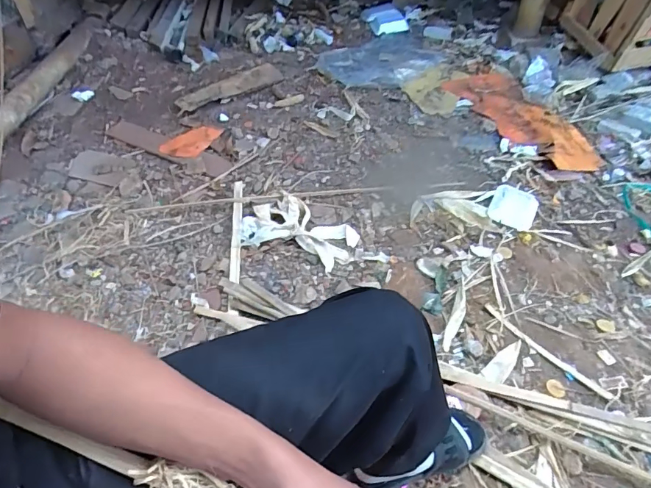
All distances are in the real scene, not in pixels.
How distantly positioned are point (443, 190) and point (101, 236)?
38.26 inches

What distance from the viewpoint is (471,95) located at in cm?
163.1

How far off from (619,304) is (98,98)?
70.75 inches

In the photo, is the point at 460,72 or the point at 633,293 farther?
the point at 460,72

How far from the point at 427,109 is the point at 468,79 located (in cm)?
29.5

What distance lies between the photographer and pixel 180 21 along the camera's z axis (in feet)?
6.32

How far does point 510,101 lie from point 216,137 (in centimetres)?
107.7

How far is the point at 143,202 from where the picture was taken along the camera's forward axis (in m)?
1.28

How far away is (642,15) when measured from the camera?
1478mm

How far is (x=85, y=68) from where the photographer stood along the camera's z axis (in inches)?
66.80

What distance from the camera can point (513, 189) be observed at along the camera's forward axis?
1.30 m

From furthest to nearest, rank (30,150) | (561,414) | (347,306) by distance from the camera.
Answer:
1. (30,150)
2. (561,414)
3. (347,306)

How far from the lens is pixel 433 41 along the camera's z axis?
1.89m

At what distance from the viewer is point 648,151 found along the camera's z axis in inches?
55.28

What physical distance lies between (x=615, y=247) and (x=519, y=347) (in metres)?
0.46

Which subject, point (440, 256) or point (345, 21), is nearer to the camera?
point (440, 256)

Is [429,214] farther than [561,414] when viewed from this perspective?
Yes

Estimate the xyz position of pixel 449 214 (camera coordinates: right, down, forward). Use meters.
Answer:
(0.351, -0.084, 1.235)

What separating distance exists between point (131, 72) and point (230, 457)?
179.3 cm

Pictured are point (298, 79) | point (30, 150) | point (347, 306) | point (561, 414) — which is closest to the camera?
point (347, 306)

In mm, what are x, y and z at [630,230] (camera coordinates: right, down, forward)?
(832, -37, 1196)

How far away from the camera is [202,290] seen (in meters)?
1.05

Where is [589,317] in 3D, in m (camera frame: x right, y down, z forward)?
(0.614, 0.171, 1.017)
